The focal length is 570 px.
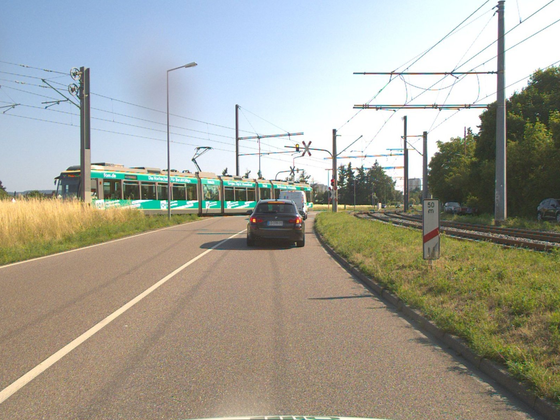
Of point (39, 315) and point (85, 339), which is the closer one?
point (85, 339)

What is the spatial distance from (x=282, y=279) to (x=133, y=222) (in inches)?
676

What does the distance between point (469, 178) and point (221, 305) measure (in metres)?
50.0

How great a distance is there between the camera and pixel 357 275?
11.4 metres

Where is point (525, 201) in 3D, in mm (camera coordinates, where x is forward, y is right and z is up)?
(44194, 18981, 648)

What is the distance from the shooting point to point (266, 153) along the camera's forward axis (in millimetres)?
56774

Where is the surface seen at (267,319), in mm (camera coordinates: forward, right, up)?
(7174, -161, -1328)

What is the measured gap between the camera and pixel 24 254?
1397 cm

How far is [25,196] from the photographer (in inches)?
866

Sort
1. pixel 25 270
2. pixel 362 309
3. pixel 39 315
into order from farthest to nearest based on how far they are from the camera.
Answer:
1. pixel 25 270
2. pixel 362 309
3. pixel 39 315

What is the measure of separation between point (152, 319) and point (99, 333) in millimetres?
859

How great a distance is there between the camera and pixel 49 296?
8.56m

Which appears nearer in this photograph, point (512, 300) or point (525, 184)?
point (512, 300)

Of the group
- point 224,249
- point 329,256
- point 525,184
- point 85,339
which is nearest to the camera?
point 85,339

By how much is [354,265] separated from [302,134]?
1713 inches

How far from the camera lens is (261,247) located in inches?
681

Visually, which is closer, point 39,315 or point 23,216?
point 39,315

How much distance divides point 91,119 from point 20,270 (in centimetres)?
1728

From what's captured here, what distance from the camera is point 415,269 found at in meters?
10.2

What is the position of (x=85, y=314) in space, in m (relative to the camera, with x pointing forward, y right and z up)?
(7.36, -2.55, -1.30)

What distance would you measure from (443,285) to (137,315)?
4656 mm

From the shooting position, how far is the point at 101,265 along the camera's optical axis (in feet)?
40.9

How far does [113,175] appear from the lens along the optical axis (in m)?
36.0
